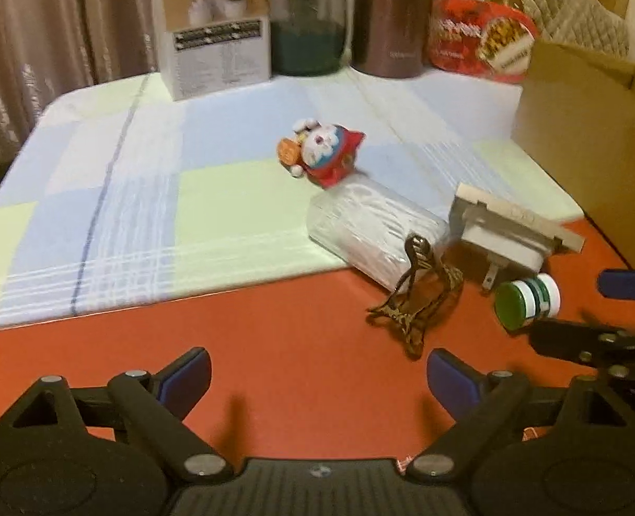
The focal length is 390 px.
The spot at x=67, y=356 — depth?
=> I'd say 20.3 centimeters.
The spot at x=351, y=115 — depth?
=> I'd say 41.5 centimeters.
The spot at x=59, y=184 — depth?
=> I'd say 32.1 centimeters.
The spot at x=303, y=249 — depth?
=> I'd say 26.9 centimeters.
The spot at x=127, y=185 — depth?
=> I'd say 31.9 centimeters.
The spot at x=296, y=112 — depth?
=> I'd say 41.7 centimeters.
